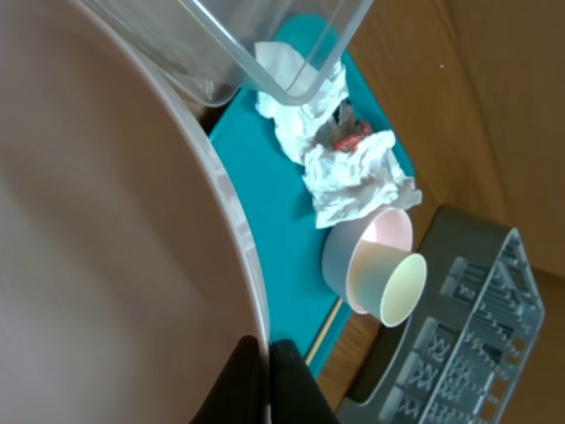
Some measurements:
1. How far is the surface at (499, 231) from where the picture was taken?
About 583 millimetres.
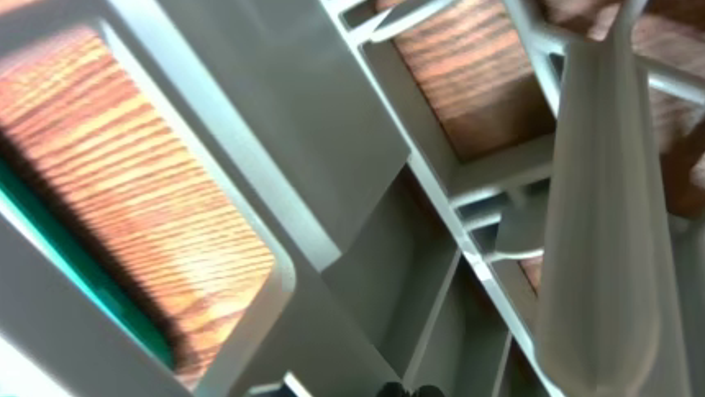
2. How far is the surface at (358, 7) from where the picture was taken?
About 113 millimetres.
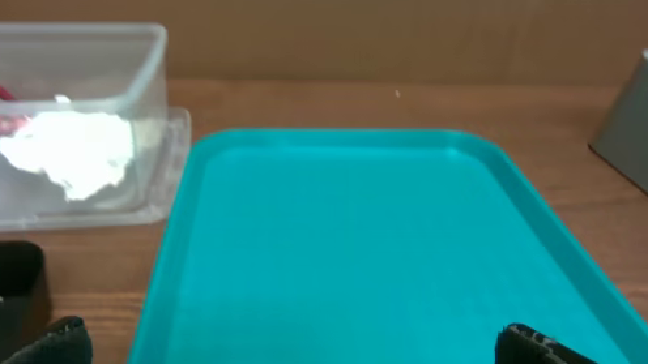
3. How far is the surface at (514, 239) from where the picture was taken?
About 343 millimetres.
